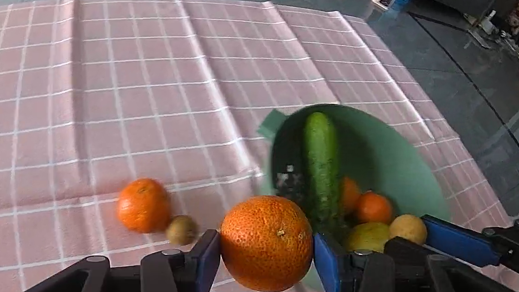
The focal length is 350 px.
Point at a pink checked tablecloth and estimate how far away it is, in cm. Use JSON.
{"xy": [83, 106], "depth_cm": 32.1}
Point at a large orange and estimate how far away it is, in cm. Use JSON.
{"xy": [265, 243], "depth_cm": 13.8}
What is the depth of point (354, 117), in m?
0.352
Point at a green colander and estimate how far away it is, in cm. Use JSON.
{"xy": [415, 166], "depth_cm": 35.0}
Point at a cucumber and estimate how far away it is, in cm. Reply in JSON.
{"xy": [322, 166], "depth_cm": 30.4}
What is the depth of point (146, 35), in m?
0.420
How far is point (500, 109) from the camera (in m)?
1.984
